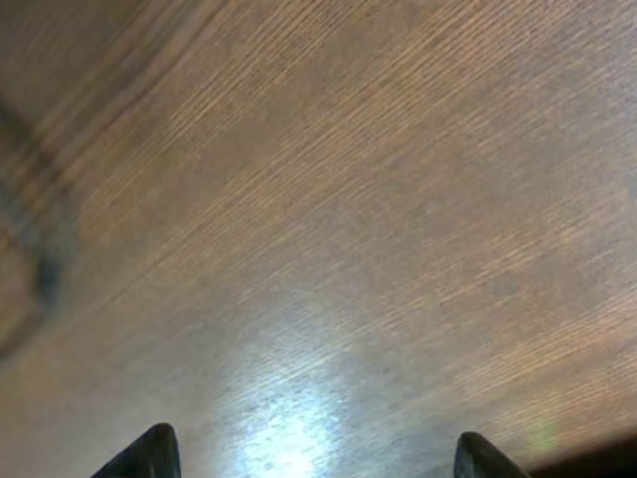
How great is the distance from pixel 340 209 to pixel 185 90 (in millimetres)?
100

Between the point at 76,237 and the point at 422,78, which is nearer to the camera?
the point at 422,78

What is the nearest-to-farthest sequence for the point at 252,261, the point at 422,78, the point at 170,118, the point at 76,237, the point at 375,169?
the point at 422,78, the point at 375,169, the point at 170,118, the point at 252,261, the point at 76,237

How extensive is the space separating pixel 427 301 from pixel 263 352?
0.11m

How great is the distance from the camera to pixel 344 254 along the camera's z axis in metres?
0.30

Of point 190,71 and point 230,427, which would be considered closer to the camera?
point 190,71

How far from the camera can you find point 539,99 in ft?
0.80

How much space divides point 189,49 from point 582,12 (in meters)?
0.18

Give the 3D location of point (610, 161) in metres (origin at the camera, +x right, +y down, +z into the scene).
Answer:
(0.127, -0.034, 0.244)

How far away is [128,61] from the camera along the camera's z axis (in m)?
0.29

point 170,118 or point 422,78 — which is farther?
point 170,118

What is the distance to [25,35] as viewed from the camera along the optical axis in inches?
11.88

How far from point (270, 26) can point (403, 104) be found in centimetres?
7.1

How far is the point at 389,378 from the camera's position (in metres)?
0.33

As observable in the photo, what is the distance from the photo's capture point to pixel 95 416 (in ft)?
1.40

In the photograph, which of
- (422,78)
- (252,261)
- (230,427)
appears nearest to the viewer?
(422,78)

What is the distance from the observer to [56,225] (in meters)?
0.35

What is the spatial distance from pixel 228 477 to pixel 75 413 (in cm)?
13.1

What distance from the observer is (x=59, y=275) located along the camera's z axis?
1.217ft

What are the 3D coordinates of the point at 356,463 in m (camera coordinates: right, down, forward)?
(0.025, 0.150, 0.367)

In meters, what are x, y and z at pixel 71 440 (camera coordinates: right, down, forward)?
(-0.201, 0.165, 0.449)

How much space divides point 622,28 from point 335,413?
0.848ft

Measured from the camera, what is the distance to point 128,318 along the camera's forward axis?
37.0 centimetres
